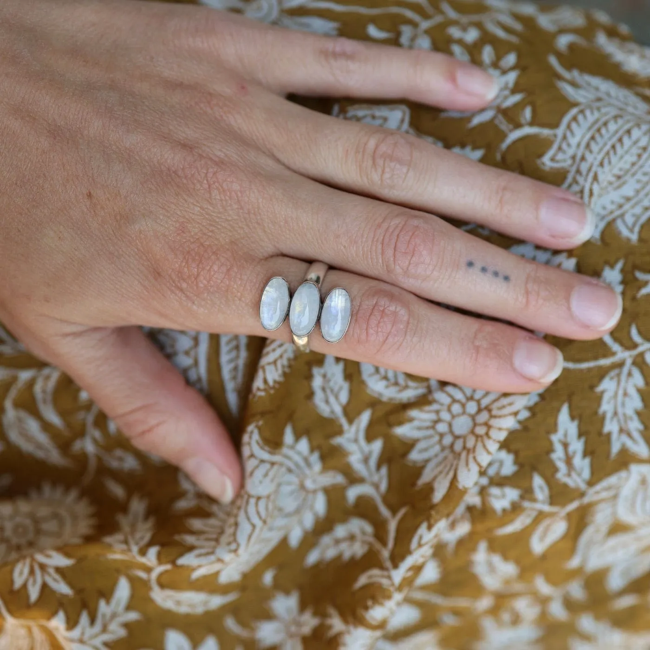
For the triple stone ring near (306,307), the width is 0.9in.
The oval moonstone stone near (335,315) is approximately 0.3in in width.
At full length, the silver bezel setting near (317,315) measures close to 0.5in.
